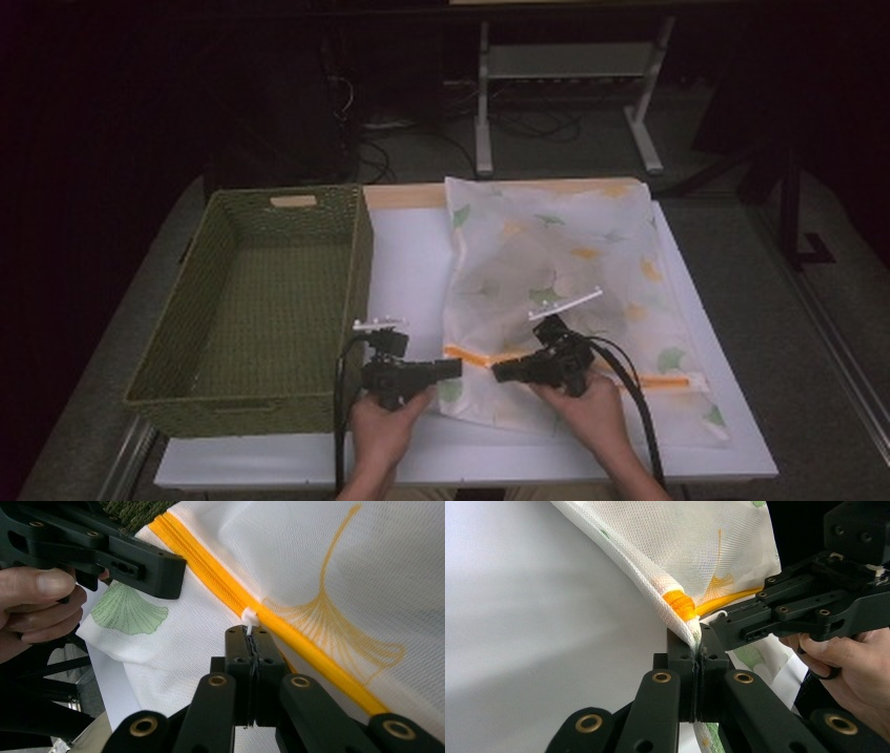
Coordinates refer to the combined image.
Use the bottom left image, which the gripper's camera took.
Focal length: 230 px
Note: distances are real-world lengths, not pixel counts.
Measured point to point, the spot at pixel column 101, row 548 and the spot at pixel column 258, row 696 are 9 cm apart.
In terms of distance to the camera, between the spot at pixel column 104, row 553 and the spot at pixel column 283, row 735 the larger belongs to the spot at pixel column 104, row 553.
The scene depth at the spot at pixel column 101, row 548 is 10 cm.
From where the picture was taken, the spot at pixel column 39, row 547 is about 9 cm away.
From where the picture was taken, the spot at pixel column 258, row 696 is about 7 cm away.
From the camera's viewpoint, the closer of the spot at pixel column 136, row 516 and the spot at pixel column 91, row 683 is the spot at pixel column 136, row 516.
